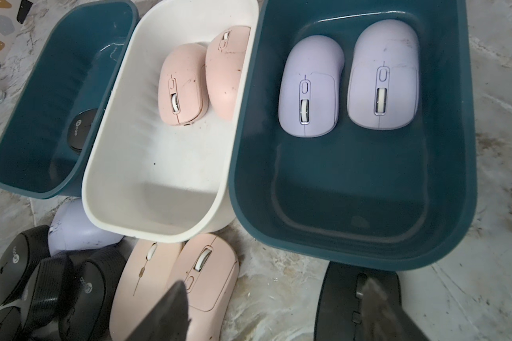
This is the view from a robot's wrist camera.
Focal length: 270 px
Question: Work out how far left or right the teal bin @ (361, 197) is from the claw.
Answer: 7.3 centimetres right.

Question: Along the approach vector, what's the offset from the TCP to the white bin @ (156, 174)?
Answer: ~20.5 centimetres.

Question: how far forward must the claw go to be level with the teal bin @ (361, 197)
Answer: ~12.4 centimetres.

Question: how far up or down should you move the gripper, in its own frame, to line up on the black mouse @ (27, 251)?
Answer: 15.3 centimetres down.

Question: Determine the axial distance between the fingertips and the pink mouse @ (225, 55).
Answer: ~23.2 centimetres.

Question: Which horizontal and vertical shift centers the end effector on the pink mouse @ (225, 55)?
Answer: 5.7 centimetres left, 4.0 centimetres up.

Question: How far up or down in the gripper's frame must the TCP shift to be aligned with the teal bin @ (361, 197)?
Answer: 5.3 centimetres down.

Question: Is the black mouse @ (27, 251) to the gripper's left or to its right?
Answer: Left.

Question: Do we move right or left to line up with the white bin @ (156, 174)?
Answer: Left.

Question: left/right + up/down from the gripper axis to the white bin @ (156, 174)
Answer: 14.4 centimetres left, 8.3 centimetres down.

